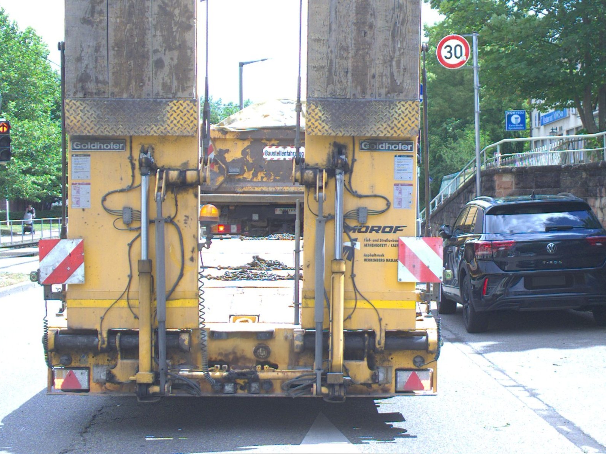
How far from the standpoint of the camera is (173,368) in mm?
8146

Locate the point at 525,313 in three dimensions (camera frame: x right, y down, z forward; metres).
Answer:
(2.53, 0.98, 14.77)

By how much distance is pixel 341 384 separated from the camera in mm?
8065

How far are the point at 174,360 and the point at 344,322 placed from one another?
1103mm

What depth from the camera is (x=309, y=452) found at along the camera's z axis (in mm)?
7981

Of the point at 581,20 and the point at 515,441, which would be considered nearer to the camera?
the point at 515,441

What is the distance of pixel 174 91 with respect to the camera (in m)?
8.08

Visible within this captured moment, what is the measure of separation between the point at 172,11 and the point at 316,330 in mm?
2192

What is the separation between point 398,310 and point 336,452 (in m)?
0.97

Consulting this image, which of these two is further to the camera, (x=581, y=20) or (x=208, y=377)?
(x=581, y=20)

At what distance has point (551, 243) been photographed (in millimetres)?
14384

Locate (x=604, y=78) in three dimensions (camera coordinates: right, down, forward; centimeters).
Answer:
(576, -281, 2476)

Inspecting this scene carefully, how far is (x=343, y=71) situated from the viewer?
8.12m

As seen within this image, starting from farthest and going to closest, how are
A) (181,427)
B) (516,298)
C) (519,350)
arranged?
1. (516,298)
2. (519,350)
3. (181,427)

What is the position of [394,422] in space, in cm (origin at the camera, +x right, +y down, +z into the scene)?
(63, 134, 899)

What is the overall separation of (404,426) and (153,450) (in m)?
1.83

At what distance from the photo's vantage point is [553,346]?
44.4 feet

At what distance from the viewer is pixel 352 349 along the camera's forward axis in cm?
821

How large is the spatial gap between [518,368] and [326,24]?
496cm

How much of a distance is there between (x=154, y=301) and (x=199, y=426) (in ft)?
3.94

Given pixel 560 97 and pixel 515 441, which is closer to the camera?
pixel 515 441

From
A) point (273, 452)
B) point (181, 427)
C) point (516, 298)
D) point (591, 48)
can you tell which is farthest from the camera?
point (591, 48)

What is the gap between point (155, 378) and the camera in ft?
26.7
